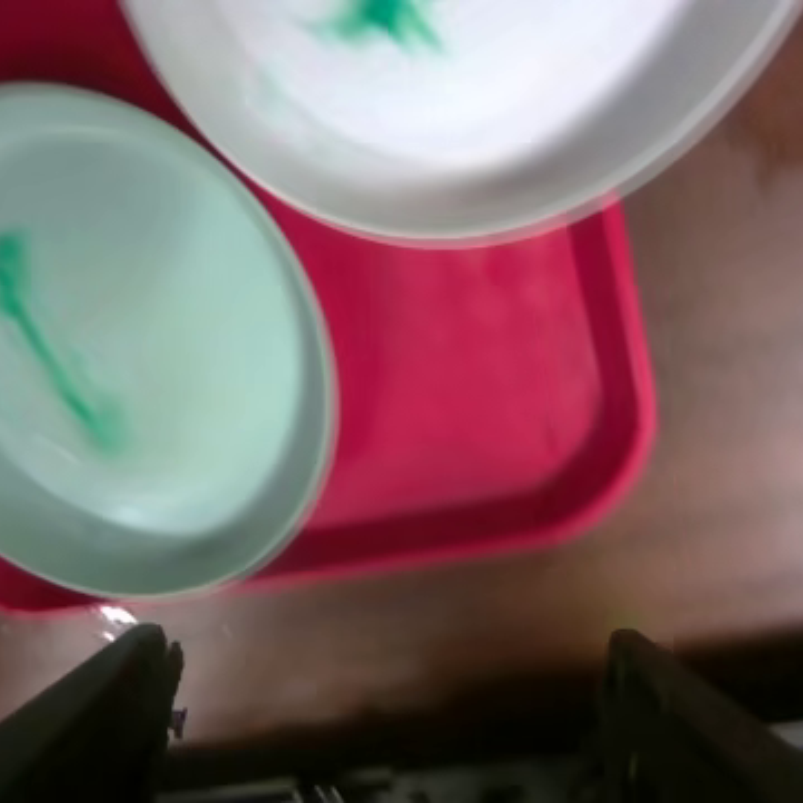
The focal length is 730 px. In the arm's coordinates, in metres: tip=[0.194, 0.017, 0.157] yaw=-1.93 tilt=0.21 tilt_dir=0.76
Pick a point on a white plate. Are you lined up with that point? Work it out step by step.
White plate: at (436, 119)
Spot straight below the gripper: (474, 341)
Error right in the image ≈ -0.014 m
Error up in the image ≈ 0.073 m
Image right, in the arm's axes = (cos(yaw), sin(yaw)) = (cos(-1.93), sin(-1.93)) = (-0.352, -0.936)
Image up, in the arm's axes = (-sin(yaw), cos(yaw)) = (0.936, -0.352)
Move = error right × image right + error up × image up = -0.014 × (-0.352, -0.936) + 0.073 × (0.936, -0.352) = (0.073, -0.013) m
New position = tip + move = (0.194, 0.017) + (0.073, -0.013) = (0.267, 0.004) m
Length of the move = √(0.073² + (-0.013)²) = 0.074 m
Lined up (within 0.02 m)? 0.074 ≥ 0.02, so no
